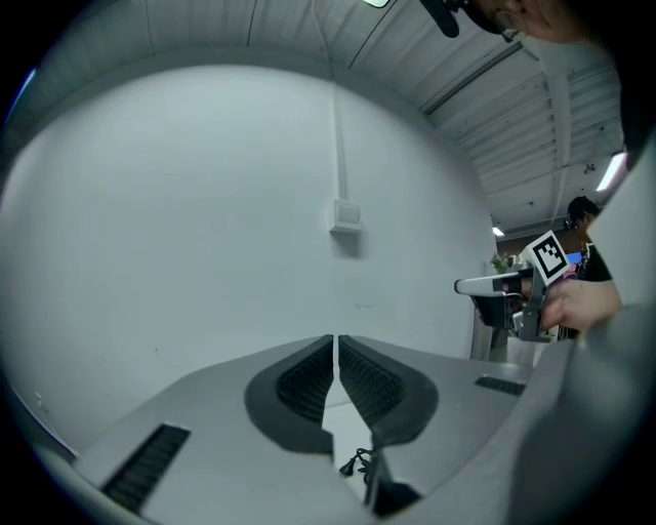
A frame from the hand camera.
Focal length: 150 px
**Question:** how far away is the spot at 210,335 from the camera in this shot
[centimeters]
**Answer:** ~29.8 cm.

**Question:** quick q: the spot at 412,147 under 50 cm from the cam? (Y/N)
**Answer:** N.

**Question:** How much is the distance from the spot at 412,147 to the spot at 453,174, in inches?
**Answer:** ~20.4 in.

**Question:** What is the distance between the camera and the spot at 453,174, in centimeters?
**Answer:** ~91.5 cm.

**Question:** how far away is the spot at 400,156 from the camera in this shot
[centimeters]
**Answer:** ~64.6 cm.

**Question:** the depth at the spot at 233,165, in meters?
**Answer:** ~0.359 m.

